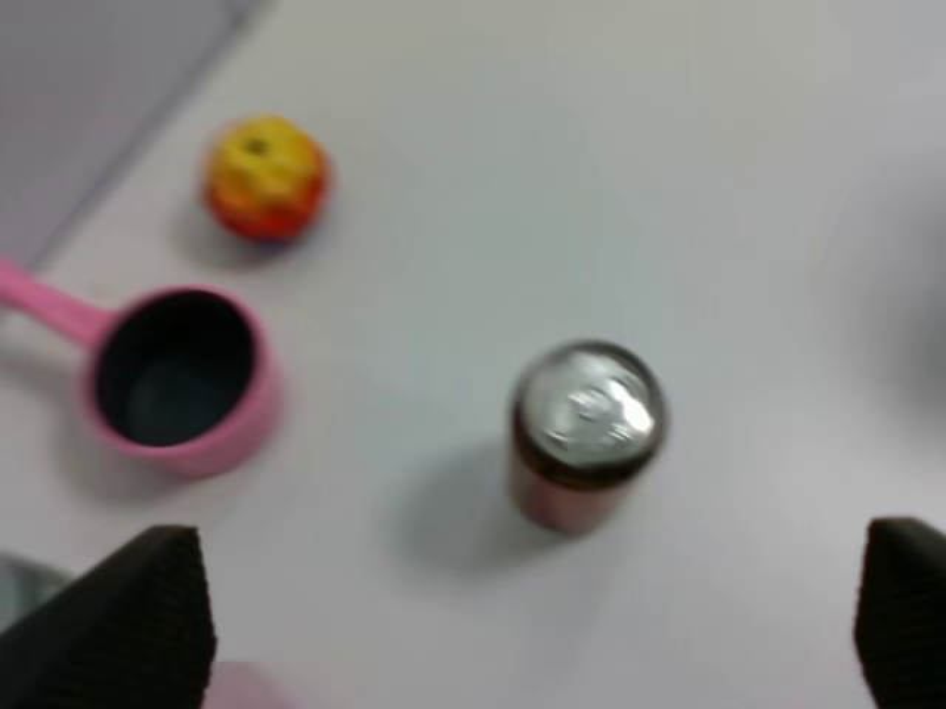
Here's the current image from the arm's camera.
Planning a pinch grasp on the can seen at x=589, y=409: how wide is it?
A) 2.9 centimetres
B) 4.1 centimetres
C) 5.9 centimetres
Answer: C
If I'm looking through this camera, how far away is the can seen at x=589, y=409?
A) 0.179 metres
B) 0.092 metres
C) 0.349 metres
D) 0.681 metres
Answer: C
